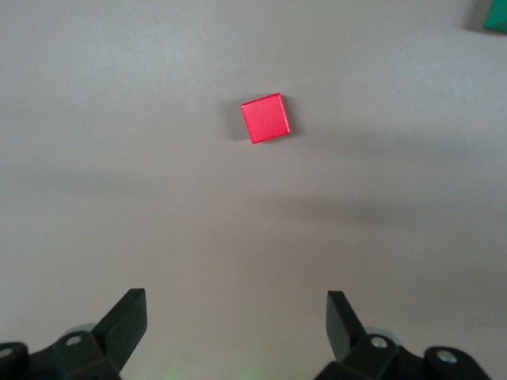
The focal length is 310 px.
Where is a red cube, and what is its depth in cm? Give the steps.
Pixel: (265, 118)
Endpoints: (260, 97), (272, 140)
Apparent size = √((272 - 260)² + (140 - 97)²) = 45 px
Physical size ≈ 5.3 cm
Distance = focal length · physical size / apparent size = 310 · 5.3 / 45 = 36.5 cm
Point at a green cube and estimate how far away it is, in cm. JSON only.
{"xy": [495, 16], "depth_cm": 36.2}
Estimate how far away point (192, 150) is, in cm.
43.4
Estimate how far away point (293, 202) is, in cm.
45.3
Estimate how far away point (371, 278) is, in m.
0.487
